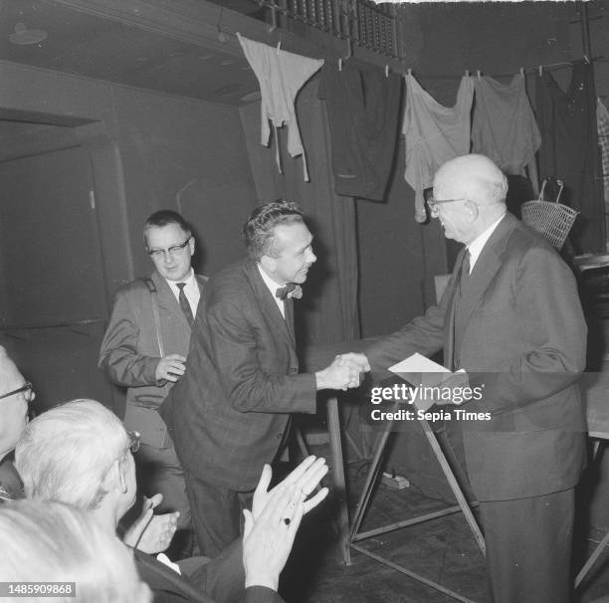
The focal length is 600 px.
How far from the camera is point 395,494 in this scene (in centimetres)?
450

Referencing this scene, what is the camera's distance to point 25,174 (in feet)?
17.4

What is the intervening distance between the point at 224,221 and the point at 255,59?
5.30 feet

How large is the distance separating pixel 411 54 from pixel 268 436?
5.56m

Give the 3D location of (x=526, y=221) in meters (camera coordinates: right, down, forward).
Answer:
(1.52, -0.55, 4.07)

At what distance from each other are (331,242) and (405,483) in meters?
2.23

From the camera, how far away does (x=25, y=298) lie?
5496mm

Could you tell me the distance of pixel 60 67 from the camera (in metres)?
4.27

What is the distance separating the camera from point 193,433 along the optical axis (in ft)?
8.71

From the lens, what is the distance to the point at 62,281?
526 centimetres

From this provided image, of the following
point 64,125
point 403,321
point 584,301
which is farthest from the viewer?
point 403,321

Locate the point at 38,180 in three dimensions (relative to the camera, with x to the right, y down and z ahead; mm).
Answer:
(-2336, -1061, 5238)

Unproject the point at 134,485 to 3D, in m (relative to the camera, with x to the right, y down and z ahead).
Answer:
(-0.46, 0.50, 1.63)

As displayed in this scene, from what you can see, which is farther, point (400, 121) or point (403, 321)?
point (403, 321)

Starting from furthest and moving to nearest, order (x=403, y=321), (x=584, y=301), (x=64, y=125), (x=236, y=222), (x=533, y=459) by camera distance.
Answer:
(x=403, y=321)
(x=236, y=222)
(x=64, y=125)
(x=584, y=301)
(x=533, y=459)

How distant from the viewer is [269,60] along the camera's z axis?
15.5ft

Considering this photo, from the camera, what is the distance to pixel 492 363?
7.22ft

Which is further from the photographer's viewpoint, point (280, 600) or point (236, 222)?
point (236, 222)

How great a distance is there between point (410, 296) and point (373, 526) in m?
3.69

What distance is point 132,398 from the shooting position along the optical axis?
318cm

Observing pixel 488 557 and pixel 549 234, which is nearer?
pixel 488 557

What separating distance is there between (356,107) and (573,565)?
3.90 meters

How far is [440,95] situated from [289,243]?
5148mm
